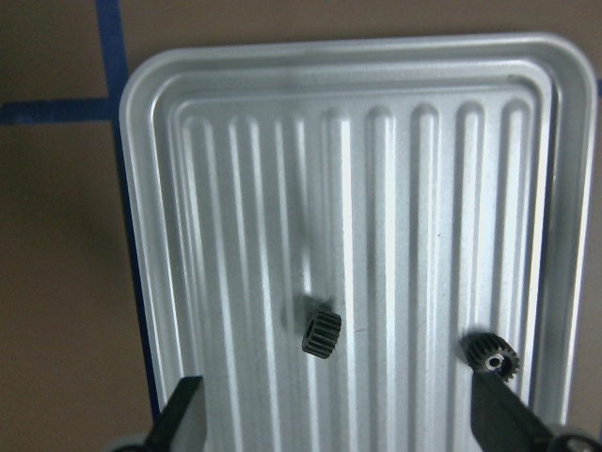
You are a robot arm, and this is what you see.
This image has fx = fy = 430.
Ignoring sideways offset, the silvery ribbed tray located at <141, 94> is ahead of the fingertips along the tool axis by 31 millimeters.
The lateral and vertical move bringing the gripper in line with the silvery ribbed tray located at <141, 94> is 79 millimeters to the left and 111 millimeters up.
